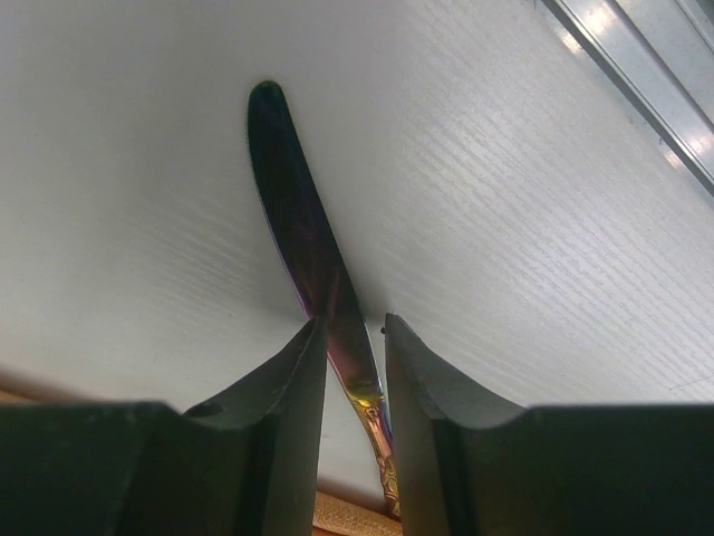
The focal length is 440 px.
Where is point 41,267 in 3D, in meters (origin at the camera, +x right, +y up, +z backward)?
(-0.100, 0.002, -0.136)

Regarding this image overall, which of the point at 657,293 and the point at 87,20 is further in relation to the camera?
the point at 657,293

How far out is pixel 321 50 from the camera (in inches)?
4.10

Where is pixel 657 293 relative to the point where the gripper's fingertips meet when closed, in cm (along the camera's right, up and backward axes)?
(10.7, 1.1, -0.3)

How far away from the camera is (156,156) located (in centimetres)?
11.7

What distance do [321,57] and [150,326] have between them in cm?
10.6

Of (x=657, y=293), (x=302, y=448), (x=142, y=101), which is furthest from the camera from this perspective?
(x=657, y=293)

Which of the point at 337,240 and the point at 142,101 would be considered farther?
the point at 337,240

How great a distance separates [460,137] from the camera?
118 millimetres

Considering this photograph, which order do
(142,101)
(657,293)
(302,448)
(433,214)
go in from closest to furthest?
(302,448) < (142,101) < (433,214) < (657,293)

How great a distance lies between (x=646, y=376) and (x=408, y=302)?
0.361ft

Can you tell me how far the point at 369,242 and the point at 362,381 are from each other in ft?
0.19

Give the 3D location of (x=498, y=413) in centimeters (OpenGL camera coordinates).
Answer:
(2.2, -2.2, -6.9)

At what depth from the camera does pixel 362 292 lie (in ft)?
0.48

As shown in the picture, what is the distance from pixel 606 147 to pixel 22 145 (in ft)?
0.52

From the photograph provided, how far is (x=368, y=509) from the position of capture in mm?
221

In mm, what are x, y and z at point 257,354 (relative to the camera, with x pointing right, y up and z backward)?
(-37, -30, -161)

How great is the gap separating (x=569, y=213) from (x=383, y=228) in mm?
58

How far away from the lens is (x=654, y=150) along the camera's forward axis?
123 millimetres

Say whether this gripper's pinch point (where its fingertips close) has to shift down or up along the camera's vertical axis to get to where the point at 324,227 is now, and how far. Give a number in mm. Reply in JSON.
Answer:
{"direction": "up", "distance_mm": 31}

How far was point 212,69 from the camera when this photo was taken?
0.10 metres

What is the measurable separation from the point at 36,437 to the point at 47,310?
140 millimetres

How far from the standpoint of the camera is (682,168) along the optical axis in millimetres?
126

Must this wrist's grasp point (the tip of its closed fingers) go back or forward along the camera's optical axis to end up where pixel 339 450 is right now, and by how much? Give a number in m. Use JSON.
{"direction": "forward", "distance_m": 0.047}

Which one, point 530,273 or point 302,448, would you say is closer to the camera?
point 302,448

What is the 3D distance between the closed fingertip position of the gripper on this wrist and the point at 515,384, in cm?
7.6

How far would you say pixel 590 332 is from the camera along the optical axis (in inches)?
6.37
